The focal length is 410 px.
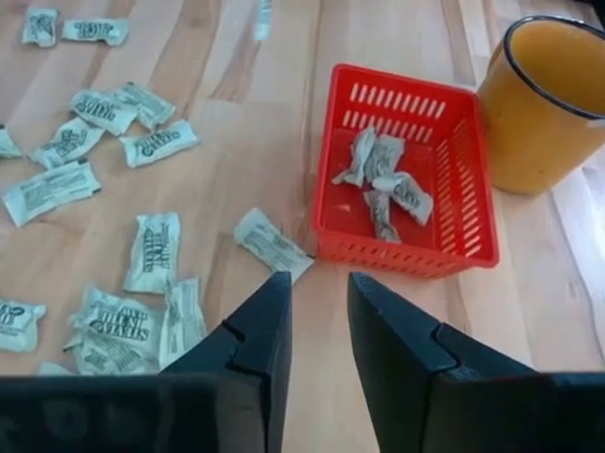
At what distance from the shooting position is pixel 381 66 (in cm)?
40.6

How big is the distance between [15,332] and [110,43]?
0.263 meters

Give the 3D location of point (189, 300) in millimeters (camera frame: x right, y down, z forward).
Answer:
(-69, 45, 250)

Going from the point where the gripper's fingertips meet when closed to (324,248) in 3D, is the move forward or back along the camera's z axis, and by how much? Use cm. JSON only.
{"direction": "forward", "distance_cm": 15.4}

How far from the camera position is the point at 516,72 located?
0.277 metres

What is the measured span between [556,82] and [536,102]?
9.1 centimetres

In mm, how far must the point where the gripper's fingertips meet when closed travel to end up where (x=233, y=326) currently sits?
41

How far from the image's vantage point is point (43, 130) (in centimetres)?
30.5

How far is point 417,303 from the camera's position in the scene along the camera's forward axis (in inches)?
11.11

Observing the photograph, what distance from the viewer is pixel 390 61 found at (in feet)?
1.353

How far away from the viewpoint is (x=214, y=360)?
0.202 ft

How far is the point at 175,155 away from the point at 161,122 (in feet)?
0.110

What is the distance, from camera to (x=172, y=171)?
30.5 centimetres

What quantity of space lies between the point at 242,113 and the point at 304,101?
58 millimetres

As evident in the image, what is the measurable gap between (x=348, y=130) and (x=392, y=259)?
0.136 meters

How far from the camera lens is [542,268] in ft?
1.027

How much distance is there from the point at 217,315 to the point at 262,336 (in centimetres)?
19.5

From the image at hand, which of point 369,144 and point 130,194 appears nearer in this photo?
point 130,194

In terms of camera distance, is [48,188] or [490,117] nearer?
[48,188]

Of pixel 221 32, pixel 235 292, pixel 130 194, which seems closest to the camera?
pixel 235 292

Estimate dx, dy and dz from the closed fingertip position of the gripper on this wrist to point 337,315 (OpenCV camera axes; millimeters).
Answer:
(15, 40, 160)

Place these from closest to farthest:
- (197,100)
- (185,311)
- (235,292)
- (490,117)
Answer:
(185,311) < (235,292) < (490,117) < (197,100)

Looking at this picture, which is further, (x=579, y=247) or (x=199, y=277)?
(x=579, y=247)

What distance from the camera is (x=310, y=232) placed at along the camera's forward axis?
0.975ft

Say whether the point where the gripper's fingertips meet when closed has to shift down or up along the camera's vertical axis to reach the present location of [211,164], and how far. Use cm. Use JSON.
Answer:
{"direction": "up", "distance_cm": 6.6}

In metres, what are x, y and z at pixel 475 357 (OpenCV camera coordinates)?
(0.027, 0.020, 0.064)

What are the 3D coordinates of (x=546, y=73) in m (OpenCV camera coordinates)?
(0.198, -0.124, 0.336)
